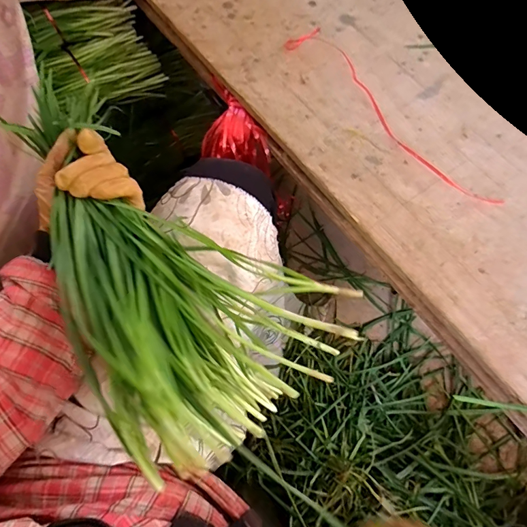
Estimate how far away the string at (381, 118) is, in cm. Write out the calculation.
Endpoints: (299, 36), (494, 205)
Actual size ≈ 30.6 cm
Size in the image = √((494 − 299)² + (205 − 36)²) = 258 px
Focal length ≈ 380 px
Depth = focal length × actual size ÷ size in the image = 380 × 30.6 ÷ 258 = 45.1 cm
